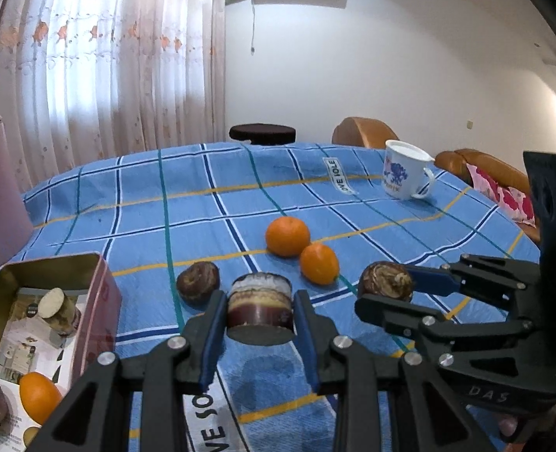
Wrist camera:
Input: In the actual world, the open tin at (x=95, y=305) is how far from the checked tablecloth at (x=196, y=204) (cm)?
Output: about 22.8 centimeters
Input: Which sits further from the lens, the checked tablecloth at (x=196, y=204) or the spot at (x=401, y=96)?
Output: the spot at (x=401, y=96)
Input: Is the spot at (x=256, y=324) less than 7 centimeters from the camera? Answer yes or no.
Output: no
